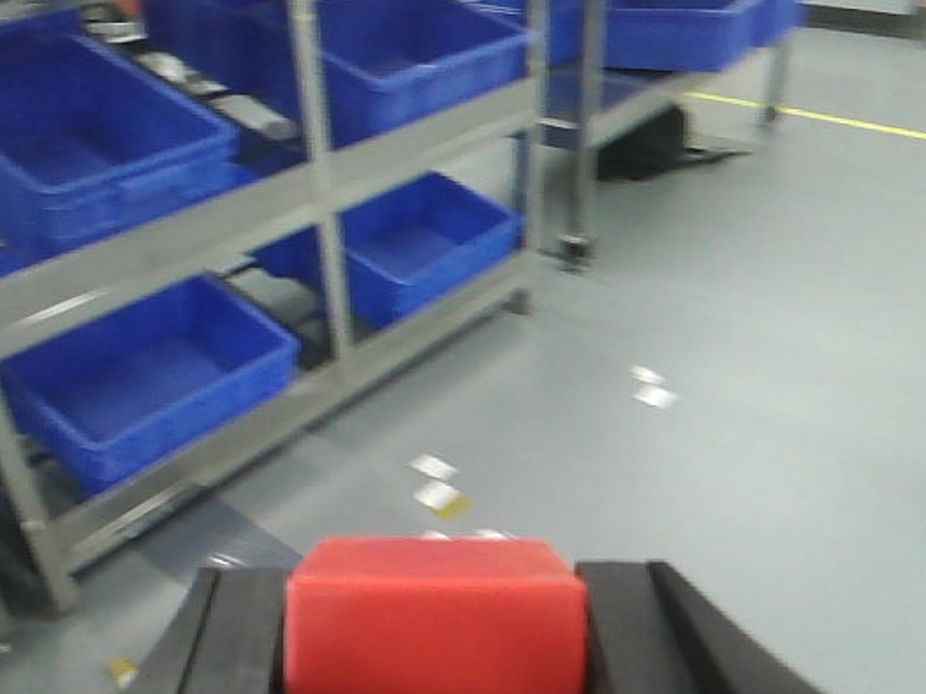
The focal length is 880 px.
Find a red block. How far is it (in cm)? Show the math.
Position in the image: (437, 654)
Edge pixels: (286, 689), (583, 689)
Apparent size = 583 - 286 = 297 px
Real size ~ 3.2 cm
Distance from the camera = focal length * real size / apparent size = 880 * 3.2 / 297 = 9.5 cm
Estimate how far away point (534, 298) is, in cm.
224.1
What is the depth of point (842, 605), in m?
1.393
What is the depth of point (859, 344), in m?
2.006
